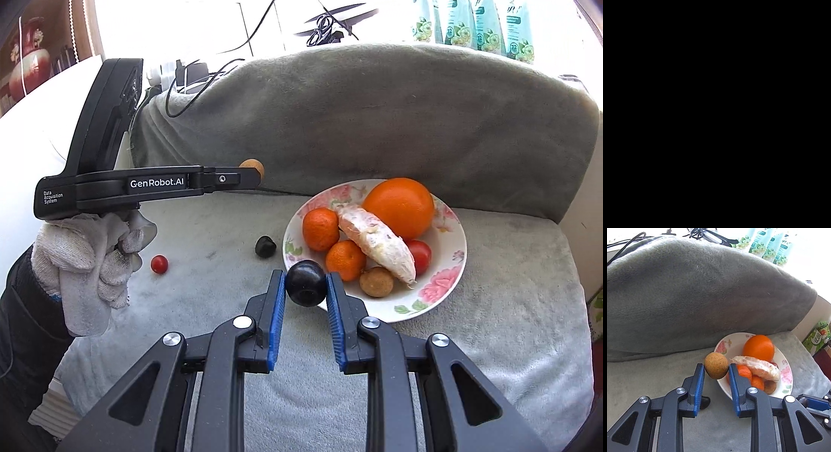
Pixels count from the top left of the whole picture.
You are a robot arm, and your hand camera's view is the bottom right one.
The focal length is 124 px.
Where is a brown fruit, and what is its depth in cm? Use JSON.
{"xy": [716, 365], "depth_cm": 11.3}
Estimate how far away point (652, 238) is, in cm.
9.5
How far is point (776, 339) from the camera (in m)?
0.347
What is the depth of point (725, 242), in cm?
16.5
